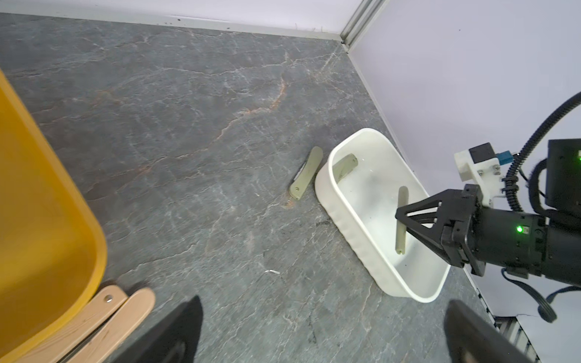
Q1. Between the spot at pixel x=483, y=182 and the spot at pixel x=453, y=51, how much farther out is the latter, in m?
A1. 0.230 metres.

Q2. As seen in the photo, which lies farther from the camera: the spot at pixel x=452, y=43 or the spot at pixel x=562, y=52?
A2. The spot at pixel x=452, y=43.

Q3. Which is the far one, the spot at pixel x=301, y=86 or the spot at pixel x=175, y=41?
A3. The spot at pixel x=301, y=86.

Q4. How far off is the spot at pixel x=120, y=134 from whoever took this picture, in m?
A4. 0.308 metres.

